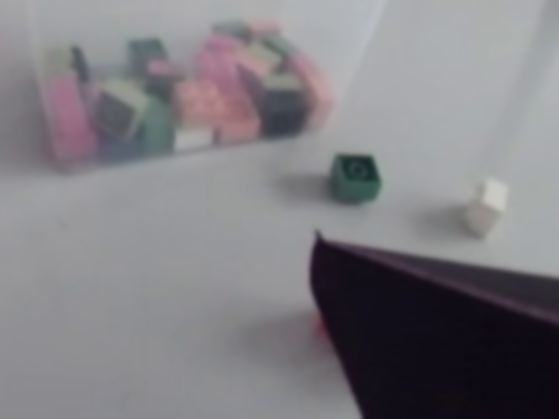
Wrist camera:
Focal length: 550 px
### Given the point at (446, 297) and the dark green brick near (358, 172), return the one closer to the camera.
the point at (446, 297)

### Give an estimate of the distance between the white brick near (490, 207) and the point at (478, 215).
1.3cm

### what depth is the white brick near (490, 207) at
40.2cm

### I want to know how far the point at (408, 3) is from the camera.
67.6cm

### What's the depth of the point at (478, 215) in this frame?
41.1cm

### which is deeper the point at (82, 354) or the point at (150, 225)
the point at (150, 225)

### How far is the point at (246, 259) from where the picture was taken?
36.5cm

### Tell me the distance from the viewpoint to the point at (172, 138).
39.6cm

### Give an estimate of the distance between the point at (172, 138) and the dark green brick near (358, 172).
14.4cm

